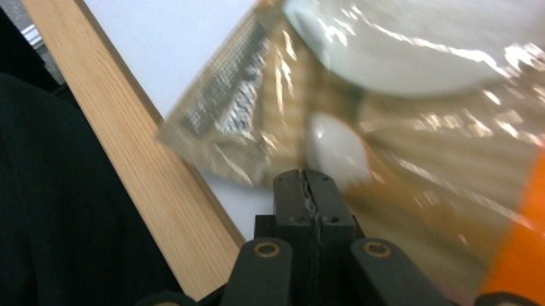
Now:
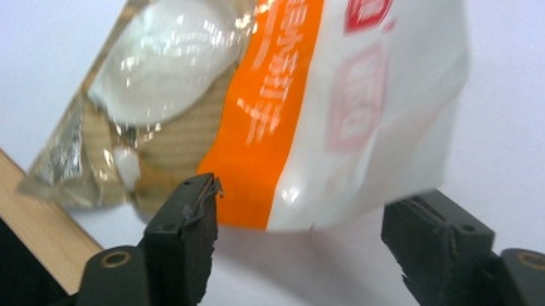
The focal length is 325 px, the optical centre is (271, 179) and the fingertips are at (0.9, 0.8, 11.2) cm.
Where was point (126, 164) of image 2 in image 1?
[336, 149]
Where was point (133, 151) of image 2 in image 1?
[353, 130]
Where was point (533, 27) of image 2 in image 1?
out of view
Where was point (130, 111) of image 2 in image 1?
[365, 62]
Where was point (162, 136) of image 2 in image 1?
[414, 121]
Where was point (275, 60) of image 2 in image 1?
out of view
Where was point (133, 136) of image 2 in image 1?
[358, 105]
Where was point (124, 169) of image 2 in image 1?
[331, 154]
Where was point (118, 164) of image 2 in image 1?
[318, 141]
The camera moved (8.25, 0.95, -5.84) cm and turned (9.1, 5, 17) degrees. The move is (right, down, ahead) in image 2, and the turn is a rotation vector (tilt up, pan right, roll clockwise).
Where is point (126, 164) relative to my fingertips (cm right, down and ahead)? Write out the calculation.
Same point in image 1: (336, 149)
Lens distortion: small
With the camera's turn undone = (336, 149) rotated by (-9.1, -5, -17) degrees = (303, 187)
Shift in x = 303 - 126 = 177 px
Pixels from centre = 303 - 271 = 32 px
Depth = (focal length * move right - pixels from centre * move ahead) / shift = (325 * 8.25 - 32 * (-5.84)) / 177 = (2681.25 - (-186.88)) / 177 = 2868.13 / 177 = 16.2 cm
Right of the camera = (x - centre x) * depth / focal length = (126 - 271) * 16.2 / 325 = -7.2 cm
Down from the camera = (y - centre y) * depth / focal length = (164 - 179) * 16.2 / 325 = -0.7 cm
Offset = (right, down, depth) - fingertips = (-7.2, -0.7, 16.2) - (0.9, 0.8, 11.2) = (-8.1, -1.5, 5.0) cm
Between the fingers? no
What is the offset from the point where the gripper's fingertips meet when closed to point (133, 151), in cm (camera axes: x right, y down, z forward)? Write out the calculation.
Same point in image 1: (353, 130)
Lens distortion: small
With the camera's turn undone = (353, 130) rotated by (-9.1, -5, -17) degrees = (313, 165)
Shift in x = 313 - 133 = 180 px
Pixels from centre = 313 - 271 = 42 px
Depth = (focal length * move right - pixels from centre * move ahead) / shift = (325 * 8.25 - 42 * (-5.84)) / 180 = (2681.25 - (-245.28)) / 180 = 2926.53 / 180 = 16.3 cm
Right of the camera = (x - centre x) * depth / focal length = (133 - 271) * 16.3 / 325 = -6.9 cm
Down from the camera = (y - centre y) * depth / focal length = (151 - 179) * 16.3 / 325 = -1.4 cm
Offset = (right, down, depth) - fingertips = (-6.9, -1.4, 16.3) - (0.9, 0.8, 11.2) = (-7.8, -2.2, 5.1) cm
Between the fingers? no
